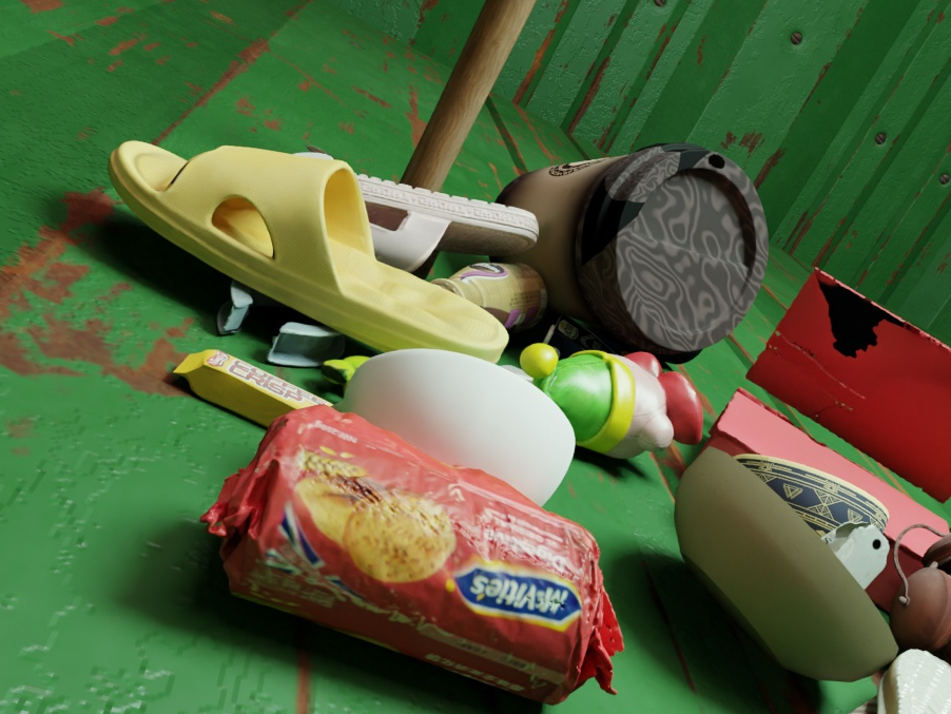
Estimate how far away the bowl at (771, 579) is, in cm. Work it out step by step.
Endpoints: (684, 471), (876, 672)
Real span ≈ 15.5 cm
Span in pixels = √((876 − 684)² + (672 − 471)²) = 278 px
Focal length ≈ 970 px
Depth = focal length × real span / span in pixels = 970 × 15.5 / 278 = 54.1 cm
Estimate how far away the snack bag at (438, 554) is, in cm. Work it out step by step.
Endpoints: (217, 496), (622, 639)
Real span ≈ 17.6 cm
Span in pixels = √((622 − 217)² + (639 − 496)²) = 430 px
Depth = focal length × real span / span in pixels = 970 × 17.6 / 430 = 39.7 cm
